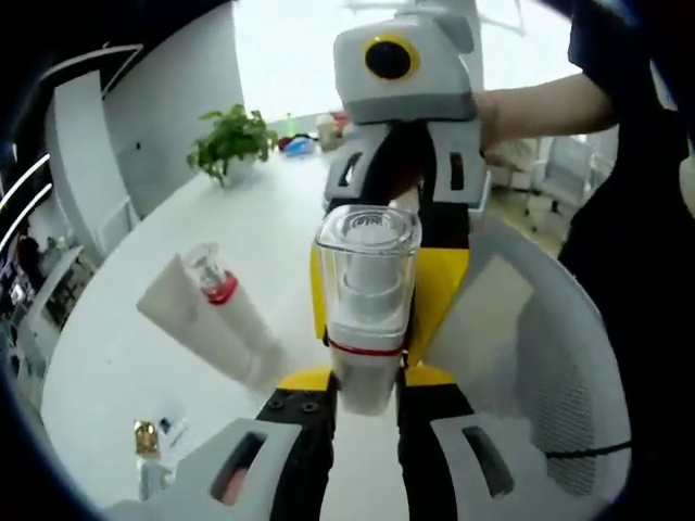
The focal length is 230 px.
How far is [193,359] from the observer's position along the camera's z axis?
271 mm

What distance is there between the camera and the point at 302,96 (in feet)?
5.96

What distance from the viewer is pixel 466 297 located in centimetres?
25.4

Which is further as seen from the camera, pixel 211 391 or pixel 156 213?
pixel 156 213

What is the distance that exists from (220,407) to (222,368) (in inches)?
3.51

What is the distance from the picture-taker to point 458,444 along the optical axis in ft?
0.14

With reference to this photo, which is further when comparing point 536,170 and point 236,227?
point 536,170

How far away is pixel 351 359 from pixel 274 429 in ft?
0.12

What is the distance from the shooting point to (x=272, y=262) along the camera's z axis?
431 millimetres

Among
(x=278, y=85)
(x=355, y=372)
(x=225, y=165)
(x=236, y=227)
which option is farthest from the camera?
(x=278, y=85)

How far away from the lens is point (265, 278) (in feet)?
1.30

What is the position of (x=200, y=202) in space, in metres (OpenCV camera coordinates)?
(-0.618, -0.232, 0.769)

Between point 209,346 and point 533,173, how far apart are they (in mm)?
2550

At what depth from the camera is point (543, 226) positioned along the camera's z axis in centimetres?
168.7

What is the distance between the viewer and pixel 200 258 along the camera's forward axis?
182 millimetres

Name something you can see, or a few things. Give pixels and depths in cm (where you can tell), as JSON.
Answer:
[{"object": "clear-capped bottle", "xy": [366, 303]}, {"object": "white tube", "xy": [212, 330], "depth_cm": 18.3}]

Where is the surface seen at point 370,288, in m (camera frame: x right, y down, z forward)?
(0.005, 0.008, 0.064)

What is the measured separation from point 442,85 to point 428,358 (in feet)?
0.95
